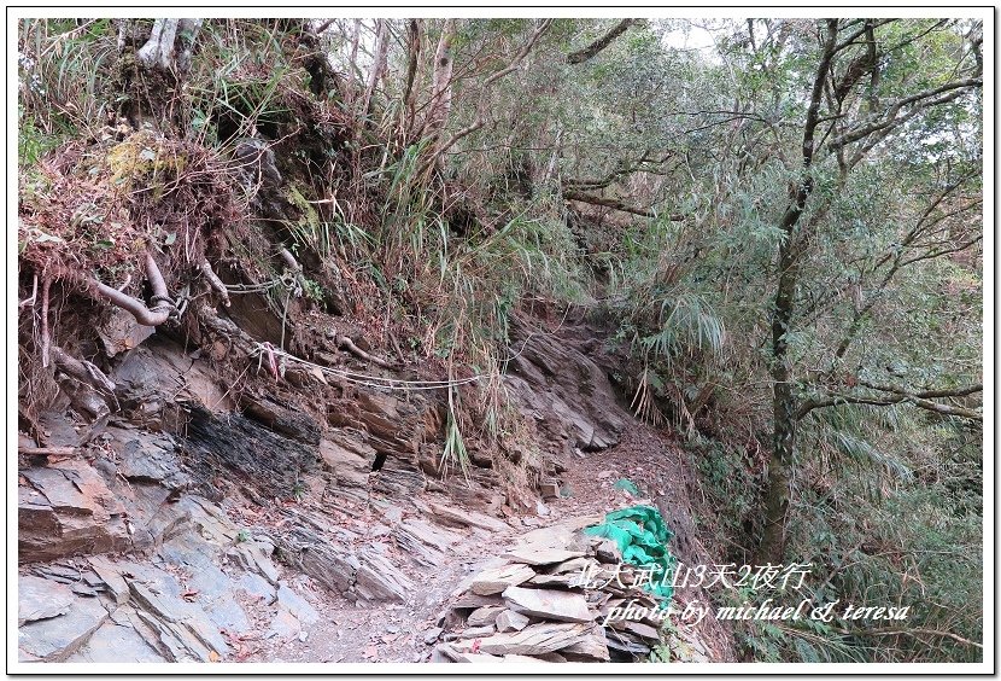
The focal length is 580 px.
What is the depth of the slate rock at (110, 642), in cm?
215.2
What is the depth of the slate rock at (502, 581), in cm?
286.5
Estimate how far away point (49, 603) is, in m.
2.09
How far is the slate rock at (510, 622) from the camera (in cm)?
260.4
